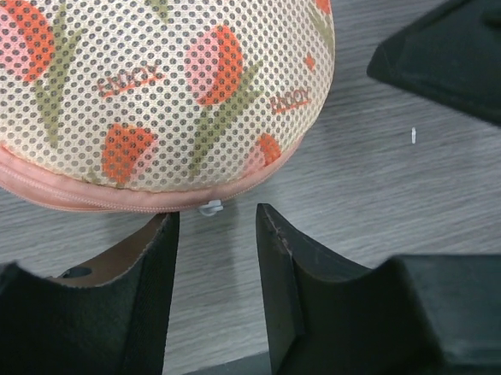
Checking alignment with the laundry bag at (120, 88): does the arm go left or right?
Left, as far as I can tell.

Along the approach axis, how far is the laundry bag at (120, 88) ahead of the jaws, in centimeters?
Roughly 1.6 centimeters.

